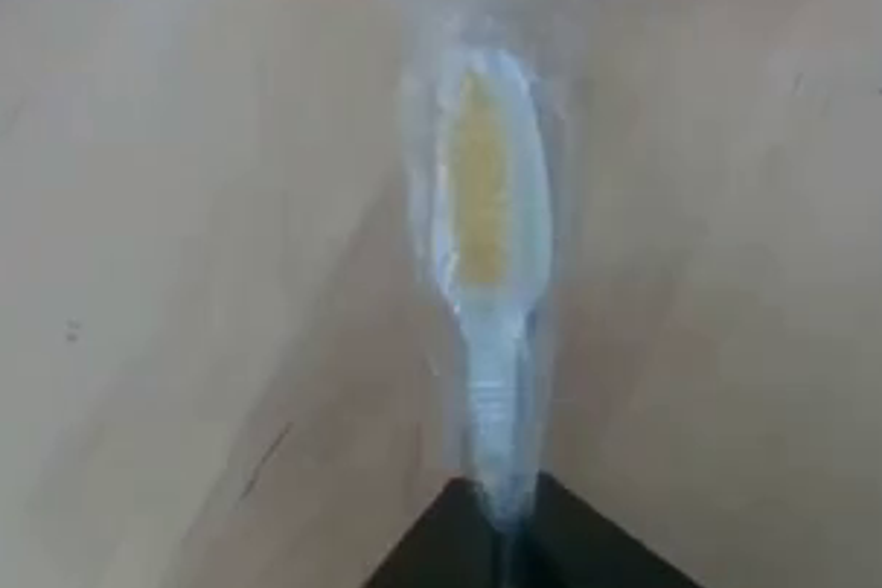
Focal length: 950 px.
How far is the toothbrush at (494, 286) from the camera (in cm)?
10.7
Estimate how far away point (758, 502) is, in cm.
10.5
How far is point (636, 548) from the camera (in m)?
0.085
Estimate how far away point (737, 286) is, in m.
0.105
